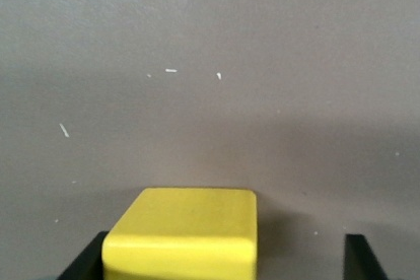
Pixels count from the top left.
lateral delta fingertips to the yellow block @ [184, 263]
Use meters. 0.015m left
